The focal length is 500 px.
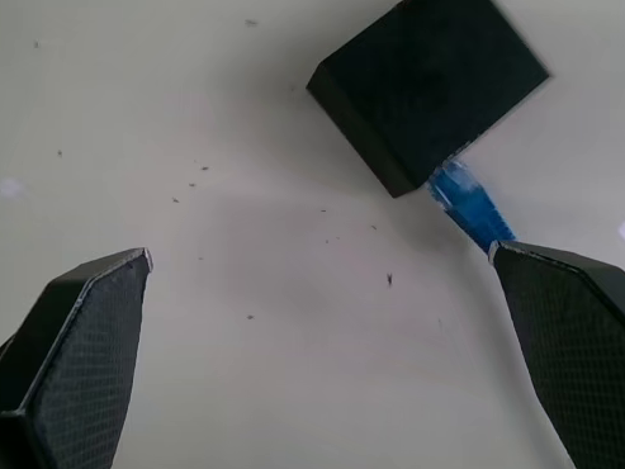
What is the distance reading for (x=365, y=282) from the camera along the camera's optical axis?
0.14 metres

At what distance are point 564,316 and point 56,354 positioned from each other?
0.07 meters

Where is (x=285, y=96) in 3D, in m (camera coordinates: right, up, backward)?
(-0.008, 0.039, -0.141)

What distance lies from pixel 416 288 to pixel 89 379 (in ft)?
0.31

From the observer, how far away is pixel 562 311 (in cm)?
8.1

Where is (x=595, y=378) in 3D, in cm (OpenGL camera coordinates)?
(4.1, -2.1, -7.4)

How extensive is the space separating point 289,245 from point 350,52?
0.05 meters

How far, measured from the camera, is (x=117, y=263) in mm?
84

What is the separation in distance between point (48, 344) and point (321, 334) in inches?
3.29

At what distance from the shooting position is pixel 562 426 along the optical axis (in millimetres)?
83

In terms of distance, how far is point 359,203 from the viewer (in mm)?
143

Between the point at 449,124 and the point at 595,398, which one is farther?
the point at 449,124

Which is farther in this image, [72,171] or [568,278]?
[72,171]

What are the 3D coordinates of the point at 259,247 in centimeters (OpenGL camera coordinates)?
(-1.5, -0.4, -13.6)

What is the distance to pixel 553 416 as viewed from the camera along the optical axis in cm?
8.5

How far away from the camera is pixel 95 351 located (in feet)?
0.23

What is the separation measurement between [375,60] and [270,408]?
9.5 cm

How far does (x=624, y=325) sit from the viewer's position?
2.69 inches

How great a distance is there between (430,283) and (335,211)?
0.03 m

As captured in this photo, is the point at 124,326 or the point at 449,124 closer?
the point at 124,326

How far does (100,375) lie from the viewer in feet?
0.24
